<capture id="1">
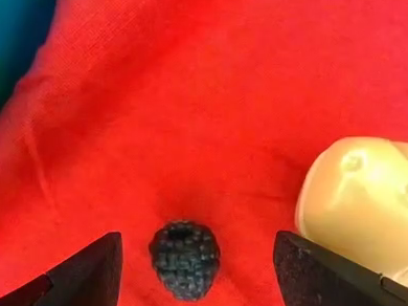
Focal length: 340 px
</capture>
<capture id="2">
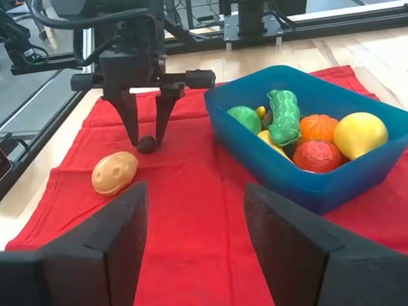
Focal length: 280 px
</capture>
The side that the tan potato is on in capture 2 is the left.
